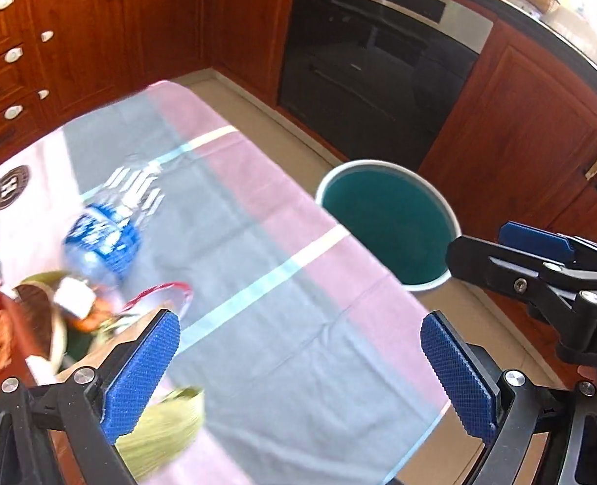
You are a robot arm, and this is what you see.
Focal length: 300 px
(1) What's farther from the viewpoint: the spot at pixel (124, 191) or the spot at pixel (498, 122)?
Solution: The spot at pixel (498, 122).
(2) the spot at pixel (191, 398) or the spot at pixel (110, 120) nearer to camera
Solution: The spot at pixel (191, 398).
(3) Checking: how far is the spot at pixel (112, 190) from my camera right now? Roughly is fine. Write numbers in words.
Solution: Twenty-two centimetres.
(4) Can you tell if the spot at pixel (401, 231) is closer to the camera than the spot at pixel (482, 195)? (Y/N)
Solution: Y.
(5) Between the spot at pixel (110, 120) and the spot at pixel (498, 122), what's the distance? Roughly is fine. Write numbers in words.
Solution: Seventy-six centimetres.
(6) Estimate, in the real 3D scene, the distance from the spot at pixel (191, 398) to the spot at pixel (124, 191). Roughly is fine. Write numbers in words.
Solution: Seventeen centimetres.
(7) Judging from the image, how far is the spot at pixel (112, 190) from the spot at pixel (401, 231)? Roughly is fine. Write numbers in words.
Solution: Forty-eight centimetres.
